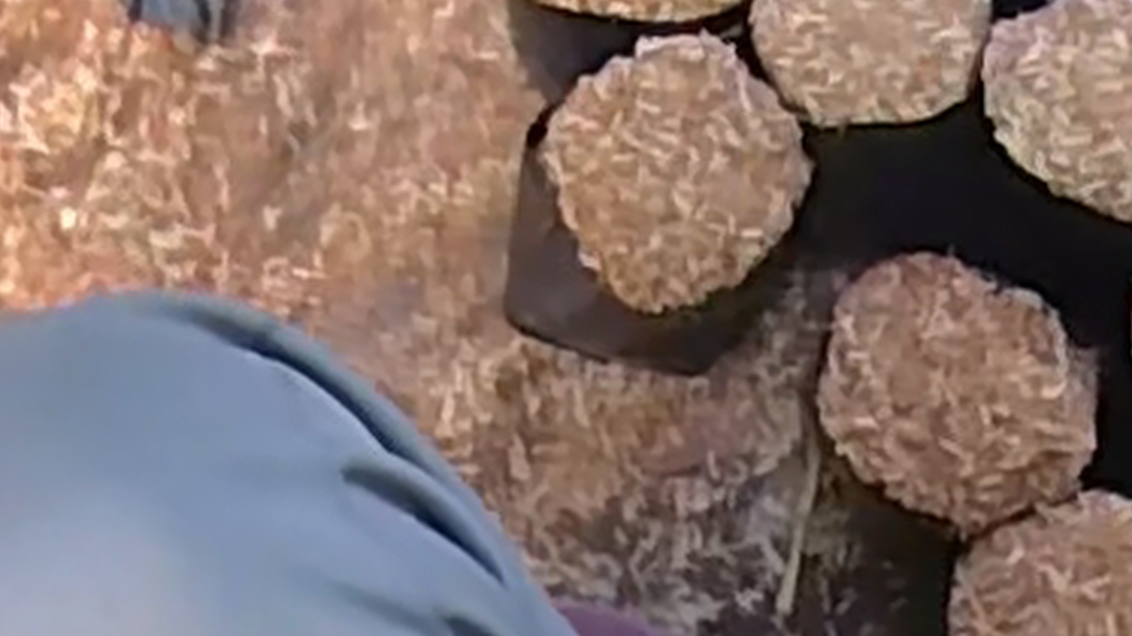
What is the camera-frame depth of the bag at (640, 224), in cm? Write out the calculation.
Edges: (681, 33), (681, 374)
Actual size parallel to the image plane ≈ 12.3 cm
Size in pixels = 374 - 33 = 341 px
Focal length ≈ 1830 px
Depth = focal length · actual size / size in pixels = 1830 · 12.3 / 341 = 66.0 cm
